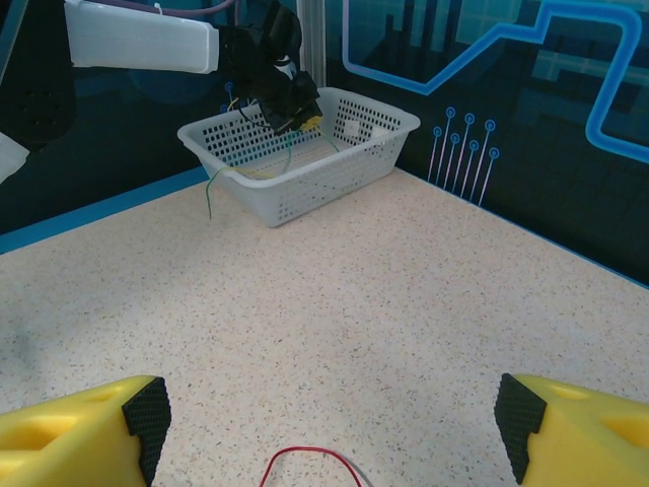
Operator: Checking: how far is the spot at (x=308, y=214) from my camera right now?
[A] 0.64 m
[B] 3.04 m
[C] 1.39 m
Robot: [A] 0.64 m
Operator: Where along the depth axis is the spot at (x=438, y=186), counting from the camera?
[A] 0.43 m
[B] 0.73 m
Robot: [B] 0.73 m
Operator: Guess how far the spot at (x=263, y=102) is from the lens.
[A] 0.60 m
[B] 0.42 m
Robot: [A] 0.60 m
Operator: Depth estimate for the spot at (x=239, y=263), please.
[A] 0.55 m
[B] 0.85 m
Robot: [A] 0.55 m
